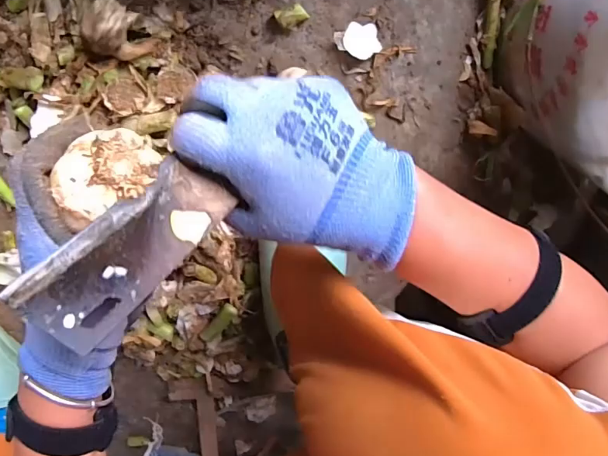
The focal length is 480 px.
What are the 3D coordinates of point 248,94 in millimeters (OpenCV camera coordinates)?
(-26, -68, 233)

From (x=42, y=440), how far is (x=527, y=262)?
308 millimetres

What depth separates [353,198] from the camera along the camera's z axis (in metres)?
0.249

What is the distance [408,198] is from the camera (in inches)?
10.11

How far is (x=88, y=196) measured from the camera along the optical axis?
209 mm

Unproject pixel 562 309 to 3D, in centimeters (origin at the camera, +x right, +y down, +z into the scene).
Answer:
(16.7, 5.0, 26.7)

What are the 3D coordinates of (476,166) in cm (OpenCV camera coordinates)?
(20.5, -6.9, 52.9)

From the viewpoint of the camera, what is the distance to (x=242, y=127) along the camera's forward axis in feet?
0.736

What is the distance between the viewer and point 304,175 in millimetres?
232

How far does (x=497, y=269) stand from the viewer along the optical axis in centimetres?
26.5

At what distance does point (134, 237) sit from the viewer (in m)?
0.208

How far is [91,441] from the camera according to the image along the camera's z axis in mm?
248

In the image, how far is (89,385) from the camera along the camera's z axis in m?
0.238
